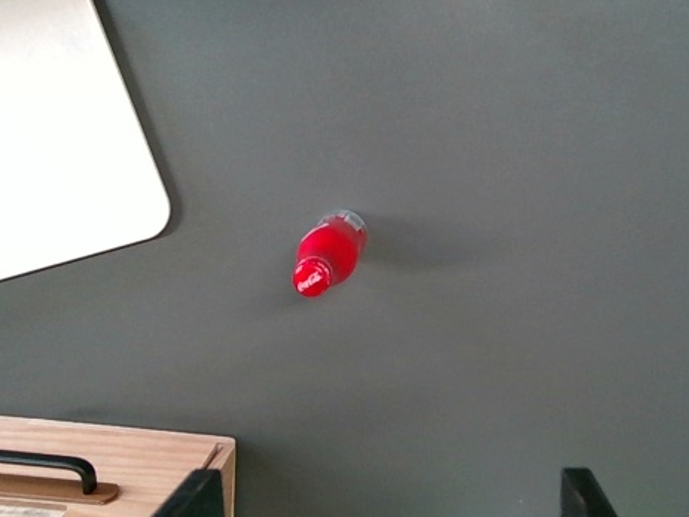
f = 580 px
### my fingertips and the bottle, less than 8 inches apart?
No

